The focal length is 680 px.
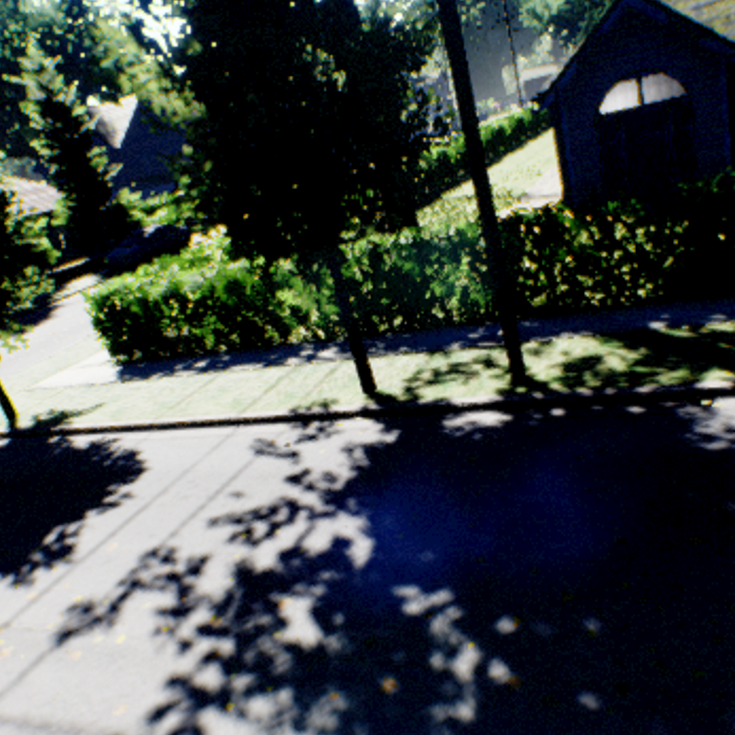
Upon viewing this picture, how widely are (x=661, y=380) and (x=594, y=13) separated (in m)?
72.3

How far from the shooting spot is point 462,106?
26.2 ft

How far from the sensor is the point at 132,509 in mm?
8978

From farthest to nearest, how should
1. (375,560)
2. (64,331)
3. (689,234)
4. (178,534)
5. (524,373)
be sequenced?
(64,331) → (689,234) → (524,373) → (178,534) → (375,560)

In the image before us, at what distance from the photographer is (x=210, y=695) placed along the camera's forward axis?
17.7 ft

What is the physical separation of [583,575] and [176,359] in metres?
11.6

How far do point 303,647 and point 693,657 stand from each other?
3011mm

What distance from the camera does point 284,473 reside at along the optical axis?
8.76m

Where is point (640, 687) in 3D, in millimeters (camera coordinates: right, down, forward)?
(1820, 2122, 4277)

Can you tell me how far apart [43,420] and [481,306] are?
28.2 feet

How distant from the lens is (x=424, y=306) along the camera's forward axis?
1223 cm

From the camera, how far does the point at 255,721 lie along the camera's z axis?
197 inches

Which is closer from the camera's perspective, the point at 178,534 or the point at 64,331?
the point at 178,534

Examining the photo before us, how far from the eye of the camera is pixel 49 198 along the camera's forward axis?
130 feet

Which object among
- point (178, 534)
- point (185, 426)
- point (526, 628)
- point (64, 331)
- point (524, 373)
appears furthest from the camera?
point (64, 331)

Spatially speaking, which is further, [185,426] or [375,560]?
[185,426]

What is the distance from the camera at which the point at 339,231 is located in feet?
31.6

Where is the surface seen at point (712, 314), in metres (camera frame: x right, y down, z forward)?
(5.12, -0.77, 9.61)

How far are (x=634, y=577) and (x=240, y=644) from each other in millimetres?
3357

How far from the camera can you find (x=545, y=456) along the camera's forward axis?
7379 millimetres

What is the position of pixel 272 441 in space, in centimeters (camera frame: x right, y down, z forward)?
(-132, 108, 984)

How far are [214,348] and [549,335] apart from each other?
7.52 metres

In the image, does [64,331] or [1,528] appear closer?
[1,528]
